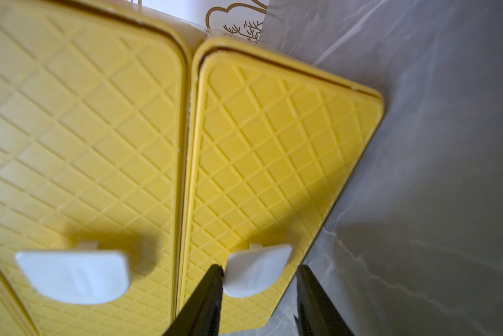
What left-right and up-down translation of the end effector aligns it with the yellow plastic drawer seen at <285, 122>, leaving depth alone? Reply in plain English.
Needs 1.0 centimetres to the right and 6.9 centimetres up to point at the yellow plastic drawer seen at <285, 122>.

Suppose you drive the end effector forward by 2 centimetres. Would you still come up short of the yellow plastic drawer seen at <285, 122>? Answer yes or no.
No.

